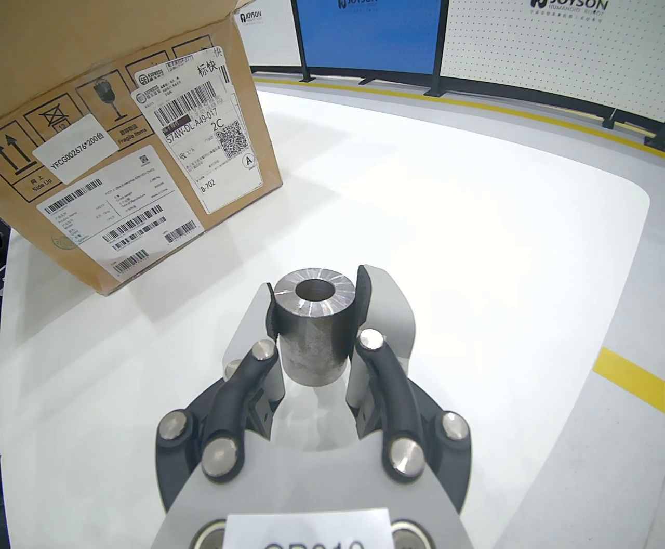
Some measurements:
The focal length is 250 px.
What's the length of the vector from the point at (580, 278) to the point at (461, 332), in millimeters? Tell me briefly.
=> Close to 100 millimeters.
The point at (426, 364) — depth, in millimeters? Tell me briefly.
=> 156 millimeters or so.
camera to the point at (229, 102) distance pls
[millimeters] Tell me briefly.
=> Maybe 224 millimeters.
Between the point at (229, 102) and the point at (184, 380), what's the distance, in millimeters? Tell me briefly.
=> roughly 239 millimeters
How far back from the lens is the point at (184, 380), in millimeters? Tell me briefly.
=> Its depth is about 179 millimeters.
